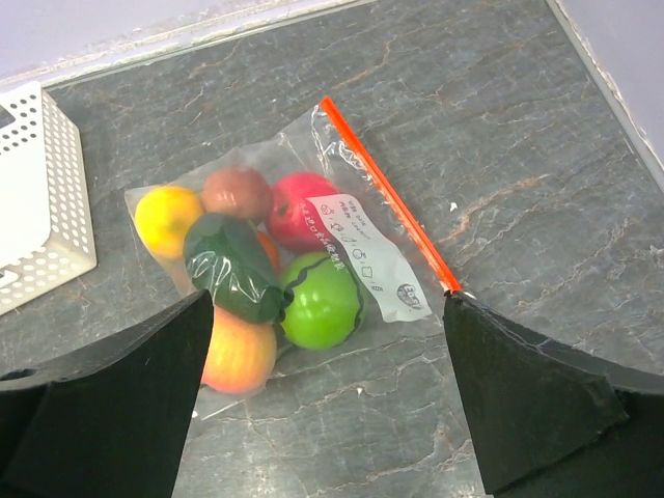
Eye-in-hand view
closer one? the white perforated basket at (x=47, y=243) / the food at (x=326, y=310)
the food

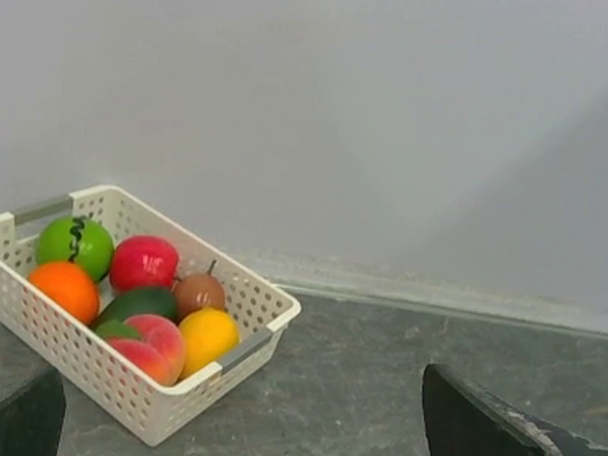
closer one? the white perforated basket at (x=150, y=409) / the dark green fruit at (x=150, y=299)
the white perforated basket

